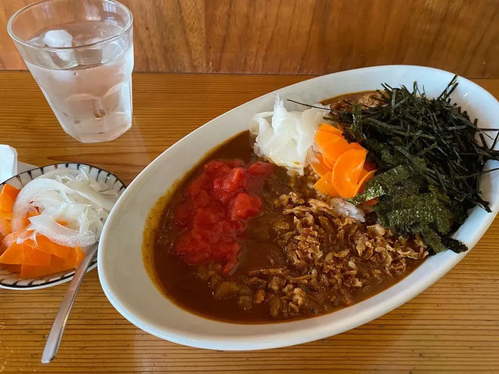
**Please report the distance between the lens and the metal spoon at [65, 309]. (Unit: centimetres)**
30.0cm.

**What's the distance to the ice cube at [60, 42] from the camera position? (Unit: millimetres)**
394mm.

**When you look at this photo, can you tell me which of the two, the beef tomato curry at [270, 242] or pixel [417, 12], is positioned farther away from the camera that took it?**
Pixel [417, 12].

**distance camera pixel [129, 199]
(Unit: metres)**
0.337m.

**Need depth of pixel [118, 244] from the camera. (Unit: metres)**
0.318m.

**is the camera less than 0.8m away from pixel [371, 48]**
Yes.

